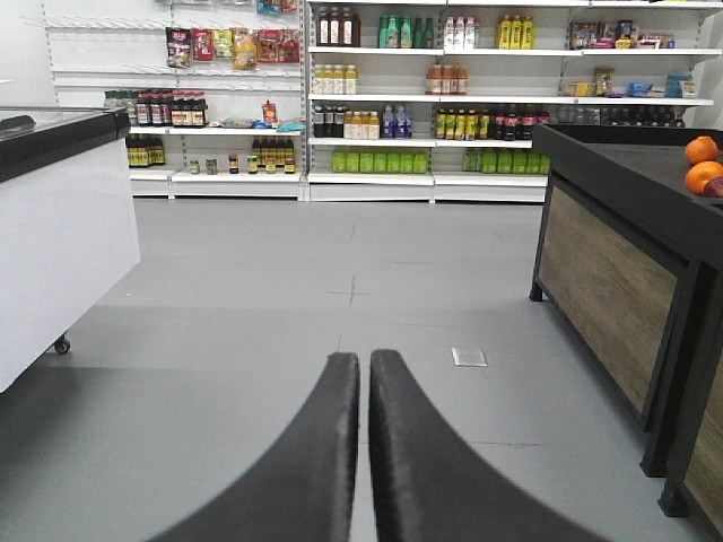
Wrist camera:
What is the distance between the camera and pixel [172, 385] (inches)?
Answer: Around 70.3 inches.
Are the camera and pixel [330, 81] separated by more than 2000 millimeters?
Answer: Yes.
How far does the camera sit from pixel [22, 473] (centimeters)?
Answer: Around 141.8 centimeters.
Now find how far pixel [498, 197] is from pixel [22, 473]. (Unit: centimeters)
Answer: Around 320.3 centimeters.
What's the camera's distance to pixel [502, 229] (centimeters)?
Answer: Around 335.8 centimeters.
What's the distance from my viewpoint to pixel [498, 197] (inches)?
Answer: Around 152.7 inches.
